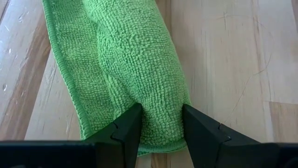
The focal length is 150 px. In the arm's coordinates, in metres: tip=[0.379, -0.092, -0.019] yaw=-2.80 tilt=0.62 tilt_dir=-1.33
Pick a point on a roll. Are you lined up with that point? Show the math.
Roll: pixel (140, 70)
Going straight down, the gripper lands at: (164, 112)
Error right in the image ~ -0.017 m
Error up in the image ~ 0.026 m
Image right, in the arm's axes = (cos(yaw), sin(yaw)) = (cos(-2.80), sin(-2.80)) = (-0.942, -0.335)
Image up, in the arm's axes = (-sin(yaw), cos(yaw)) = (0.335, -0.942)
Move = error right * image right + error up * image up = -0.017 * (-0.942, -0.335) + 0.026 * (0.335, -0.942) = (0.025, -0.019) m
New position = tip + move = (0.379, -0.092) + (0.025, -0.019) = (0.404, -0.111) m
Distance to move = sqrt(0.025**2 + (-0.019)**2) = 0.031 m
Lined up (within 0.02 m)? 0.031 >= 0.02, so no
